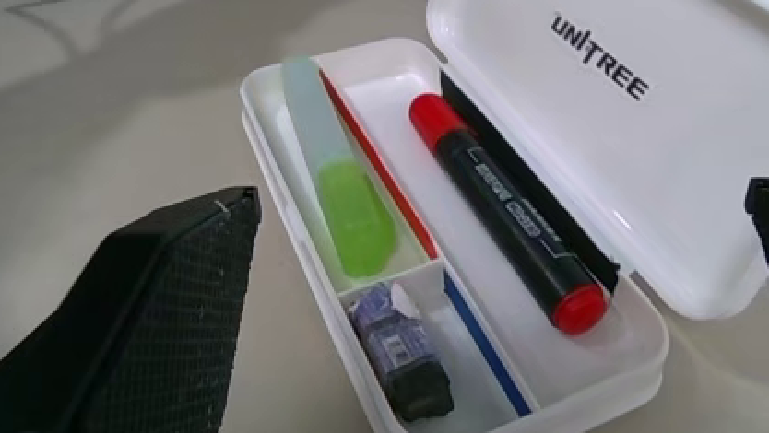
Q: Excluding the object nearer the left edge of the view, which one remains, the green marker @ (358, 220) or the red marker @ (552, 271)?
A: The red marker
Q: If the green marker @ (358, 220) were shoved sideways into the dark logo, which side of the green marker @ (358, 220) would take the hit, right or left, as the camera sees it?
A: Right
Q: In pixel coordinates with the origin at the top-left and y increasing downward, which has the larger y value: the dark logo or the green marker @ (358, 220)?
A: The green marker
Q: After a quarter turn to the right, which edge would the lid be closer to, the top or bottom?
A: Bottom
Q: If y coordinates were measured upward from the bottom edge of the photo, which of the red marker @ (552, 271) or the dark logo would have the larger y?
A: The dark logo
